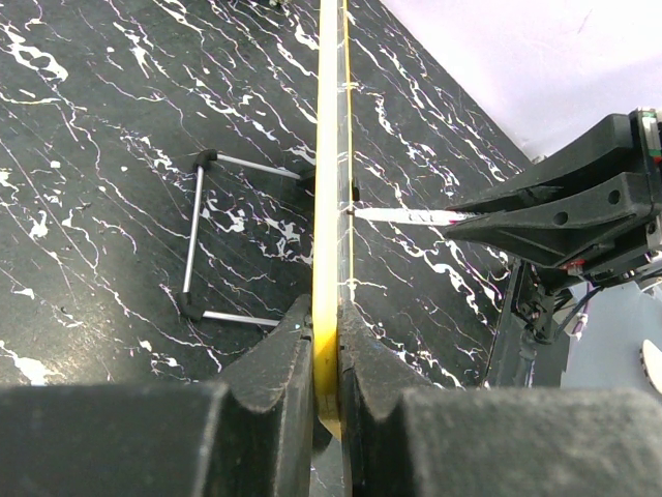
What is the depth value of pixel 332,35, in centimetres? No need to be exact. Estimated at 16 centimetres.
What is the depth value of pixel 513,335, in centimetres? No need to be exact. Estimated at 56 centimetres.
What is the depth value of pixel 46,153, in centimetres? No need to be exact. Estimated at 33 centimetres.
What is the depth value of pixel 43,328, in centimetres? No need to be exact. Estimated at 29 centimetres.
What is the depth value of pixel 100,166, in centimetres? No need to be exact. Estimated at 35 centimetres.
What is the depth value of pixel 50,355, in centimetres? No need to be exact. Estimated at 28 centimetres.
